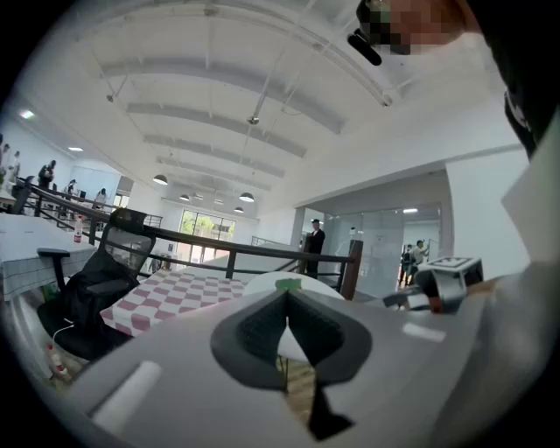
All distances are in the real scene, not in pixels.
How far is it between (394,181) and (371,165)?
0.53 metres

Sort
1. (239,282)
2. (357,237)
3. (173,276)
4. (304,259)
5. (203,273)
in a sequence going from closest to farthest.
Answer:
(173,276) → (239,282) → (304,259) → (203,273) → (357,237)

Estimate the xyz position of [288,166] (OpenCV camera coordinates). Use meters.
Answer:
(0.185, -1.996, 4.389)

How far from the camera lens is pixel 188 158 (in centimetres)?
415.1

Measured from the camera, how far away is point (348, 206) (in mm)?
3588

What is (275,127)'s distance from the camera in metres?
2.81

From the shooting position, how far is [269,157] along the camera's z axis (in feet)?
13.08

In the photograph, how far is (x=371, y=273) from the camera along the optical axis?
315.5cm

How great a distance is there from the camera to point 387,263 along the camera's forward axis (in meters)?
2.81

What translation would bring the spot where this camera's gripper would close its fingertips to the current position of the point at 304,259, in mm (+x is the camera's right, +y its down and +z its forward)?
(216, 325, 1261)

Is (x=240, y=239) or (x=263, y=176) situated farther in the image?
(x=240, y=239)

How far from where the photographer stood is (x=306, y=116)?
6.995ft

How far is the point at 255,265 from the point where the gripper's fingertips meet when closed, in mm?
2659

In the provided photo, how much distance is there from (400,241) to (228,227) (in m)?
6.28

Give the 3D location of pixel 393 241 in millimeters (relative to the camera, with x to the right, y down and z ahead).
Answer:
(2796, 436, 2777)

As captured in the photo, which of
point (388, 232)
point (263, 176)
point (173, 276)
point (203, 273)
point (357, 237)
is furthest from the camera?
point (263, 176)

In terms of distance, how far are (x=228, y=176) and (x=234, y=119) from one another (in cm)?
267.1

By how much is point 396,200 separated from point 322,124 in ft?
7.36

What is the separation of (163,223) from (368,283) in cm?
829.2

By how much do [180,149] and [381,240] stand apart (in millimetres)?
6727

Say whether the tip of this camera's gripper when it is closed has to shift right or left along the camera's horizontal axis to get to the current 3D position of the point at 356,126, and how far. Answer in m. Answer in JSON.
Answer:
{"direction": "right", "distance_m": 1.349}

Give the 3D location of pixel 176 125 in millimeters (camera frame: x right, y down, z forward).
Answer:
(-3025, -2797, 2619)

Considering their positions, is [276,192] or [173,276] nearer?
[173,276]

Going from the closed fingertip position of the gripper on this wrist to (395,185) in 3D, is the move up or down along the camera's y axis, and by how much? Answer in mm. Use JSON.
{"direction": "up", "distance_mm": 705}

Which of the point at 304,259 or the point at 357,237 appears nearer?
the point at 304,259

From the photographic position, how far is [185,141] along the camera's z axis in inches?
132.34

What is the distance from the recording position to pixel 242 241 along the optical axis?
5.95 m
